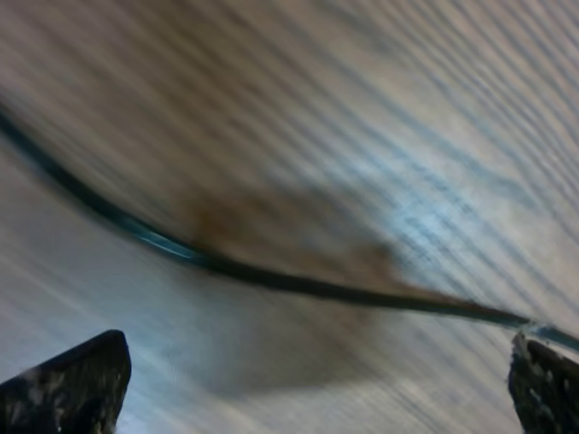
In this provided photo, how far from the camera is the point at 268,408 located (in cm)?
13.9

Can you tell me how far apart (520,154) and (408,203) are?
0.043 meters

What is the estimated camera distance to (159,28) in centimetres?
11.7

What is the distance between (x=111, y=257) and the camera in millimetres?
128

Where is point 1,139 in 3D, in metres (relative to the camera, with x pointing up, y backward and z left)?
(0.023, -0.121, 0.083)

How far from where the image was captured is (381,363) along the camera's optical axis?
0.139 m

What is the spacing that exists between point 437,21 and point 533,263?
92 millimetres

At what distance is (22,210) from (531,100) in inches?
6.54

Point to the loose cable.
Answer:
(278, 280)

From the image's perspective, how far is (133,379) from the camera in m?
0.135

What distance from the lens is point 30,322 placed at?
13.0 cm

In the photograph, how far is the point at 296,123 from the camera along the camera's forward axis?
123 mm

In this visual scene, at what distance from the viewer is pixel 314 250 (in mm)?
131

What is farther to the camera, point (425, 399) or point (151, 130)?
point (425, 399)

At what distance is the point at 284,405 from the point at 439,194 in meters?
0.092

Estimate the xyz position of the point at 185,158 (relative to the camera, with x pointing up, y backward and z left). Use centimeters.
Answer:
(1.8, -12.4, 3.2)
